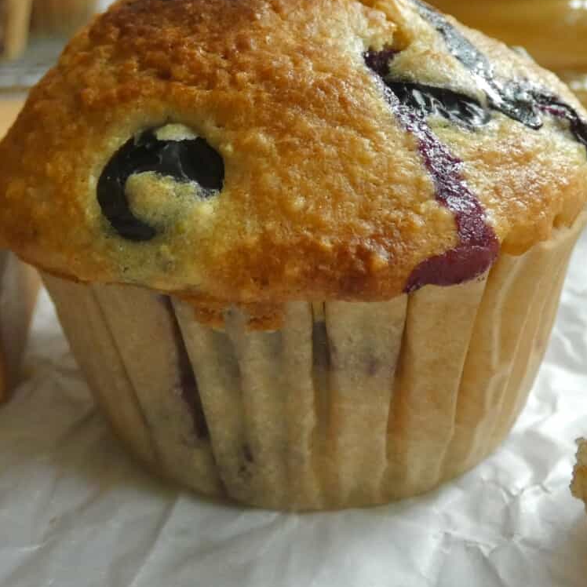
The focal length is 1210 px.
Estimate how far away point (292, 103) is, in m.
0.143
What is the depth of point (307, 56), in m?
0.147
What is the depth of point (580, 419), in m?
0.176
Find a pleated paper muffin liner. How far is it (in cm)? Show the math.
Position in the image: (320, 384)
Opposite edges: (99, 402), (537, 365)
Size in the image = √((537 − 99)² + (402 − 365)²) = 440 px
True size ≈ 5.6 cm
Distance = focal length × true size / size in the image = 1210 × 5.6 / 440 = 15.4 cm
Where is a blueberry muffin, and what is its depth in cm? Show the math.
Position in the image: (298, 223)
Opposite edges: (58, 67), (534, 373)
Size in the image = √((534 − 58)² + (373 − 67)²) = 566 px
True size ≈ 7.0 cm
Distance = focal length × true size / size in the image = 1210 × 7.0 / 566 = 15.0 cm
